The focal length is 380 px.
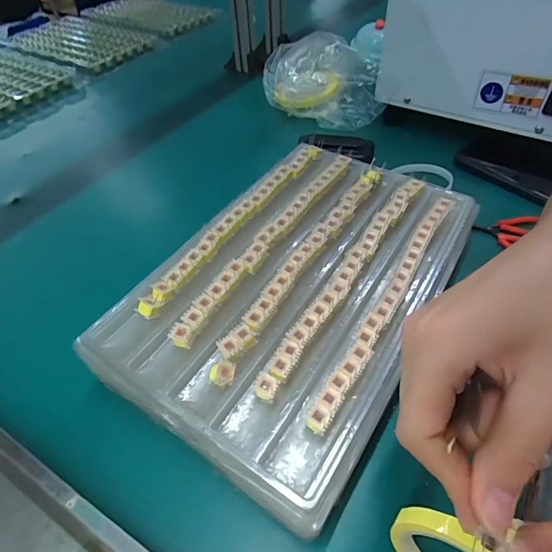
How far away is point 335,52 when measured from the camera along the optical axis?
20.76 inches

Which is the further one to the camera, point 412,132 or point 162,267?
point 412,132

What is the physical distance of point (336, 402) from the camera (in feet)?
0.803

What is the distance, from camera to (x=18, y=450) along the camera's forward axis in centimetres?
27.8

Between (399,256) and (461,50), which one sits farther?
(461,50)

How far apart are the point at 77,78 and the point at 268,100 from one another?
0.413 metres

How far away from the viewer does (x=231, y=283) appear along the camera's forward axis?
30.9 centimetres

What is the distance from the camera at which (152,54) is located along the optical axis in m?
0.859

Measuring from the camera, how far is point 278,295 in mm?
300

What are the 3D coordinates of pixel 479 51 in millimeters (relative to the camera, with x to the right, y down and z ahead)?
(284, -314, 532)

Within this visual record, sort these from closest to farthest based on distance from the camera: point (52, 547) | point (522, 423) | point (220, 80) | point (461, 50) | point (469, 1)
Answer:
point (522, 423), point (52, 547), point (469, 1), point (461, 50), point (220, 80)

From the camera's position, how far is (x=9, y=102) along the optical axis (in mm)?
673

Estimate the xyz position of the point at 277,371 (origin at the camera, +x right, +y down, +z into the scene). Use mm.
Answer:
(1, 65, 259)

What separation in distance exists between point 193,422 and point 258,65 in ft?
2.301

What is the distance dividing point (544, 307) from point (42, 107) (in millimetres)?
856

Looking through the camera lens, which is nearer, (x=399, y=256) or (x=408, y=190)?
(x=399, y=256)

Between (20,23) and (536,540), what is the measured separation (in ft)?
8.421

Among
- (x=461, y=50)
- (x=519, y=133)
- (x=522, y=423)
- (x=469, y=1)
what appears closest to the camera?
(x=522, y=423)

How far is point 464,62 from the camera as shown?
56.7 centimetres

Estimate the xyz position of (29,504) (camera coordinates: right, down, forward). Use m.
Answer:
(-0.177, 0.163, 0.272)

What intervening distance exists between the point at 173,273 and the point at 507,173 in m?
0.471

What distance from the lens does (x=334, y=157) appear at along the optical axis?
0.417 meters

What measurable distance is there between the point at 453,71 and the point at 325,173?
1.201 feet
